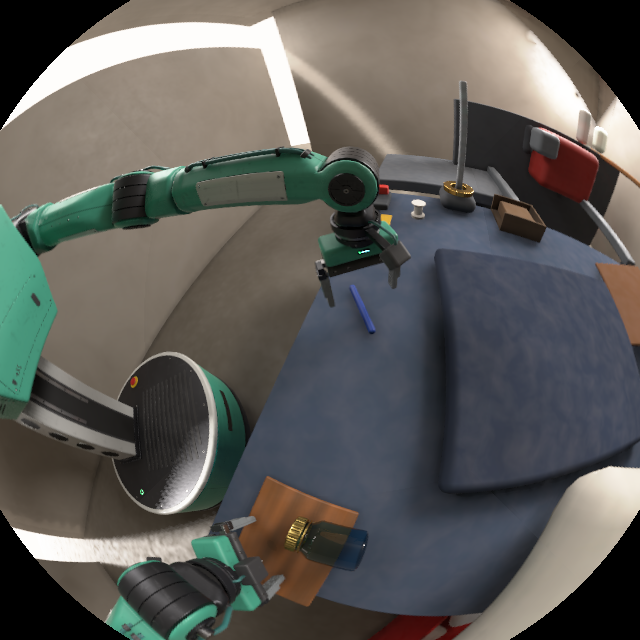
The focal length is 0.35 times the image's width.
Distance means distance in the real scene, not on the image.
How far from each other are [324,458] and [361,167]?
393mm

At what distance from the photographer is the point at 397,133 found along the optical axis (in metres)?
1.428

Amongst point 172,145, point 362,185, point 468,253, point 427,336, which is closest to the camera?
point 362,185

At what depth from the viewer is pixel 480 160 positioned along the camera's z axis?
0.858 m

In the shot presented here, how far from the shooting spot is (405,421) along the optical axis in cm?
31.4

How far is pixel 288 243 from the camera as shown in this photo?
1.342 meters

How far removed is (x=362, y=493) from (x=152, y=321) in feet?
4.581

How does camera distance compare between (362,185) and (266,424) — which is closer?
(362,185)

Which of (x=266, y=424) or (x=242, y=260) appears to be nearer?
(x=266, y=424)

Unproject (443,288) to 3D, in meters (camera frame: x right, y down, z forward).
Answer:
(0.246, -0.063, 0.397)

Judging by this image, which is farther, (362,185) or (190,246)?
(190,246)

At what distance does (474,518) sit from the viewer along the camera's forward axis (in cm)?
18.7

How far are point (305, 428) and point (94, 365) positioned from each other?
1257mm

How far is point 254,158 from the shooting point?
8.30 inches

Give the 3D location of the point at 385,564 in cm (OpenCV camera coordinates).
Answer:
(9.9, 36.8, 18.0)

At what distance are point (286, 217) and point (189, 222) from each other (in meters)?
0.715

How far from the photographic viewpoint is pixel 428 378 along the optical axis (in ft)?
1.131

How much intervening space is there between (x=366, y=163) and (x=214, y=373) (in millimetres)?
976

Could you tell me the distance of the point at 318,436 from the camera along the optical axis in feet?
1.083

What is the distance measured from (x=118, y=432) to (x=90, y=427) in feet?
0.361

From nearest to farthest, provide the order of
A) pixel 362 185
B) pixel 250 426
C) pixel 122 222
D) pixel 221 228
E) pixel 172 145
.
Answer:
pixel 362 185 → pixel 122 222 → pixel 250 426 → pixel 172 145 → pixel 221 228

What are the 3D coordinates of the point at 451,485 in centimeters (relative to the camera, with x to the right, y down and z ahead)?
(17.8, 22.4, 20.7)

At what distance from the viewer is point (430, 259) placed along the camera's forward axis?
49.7cm
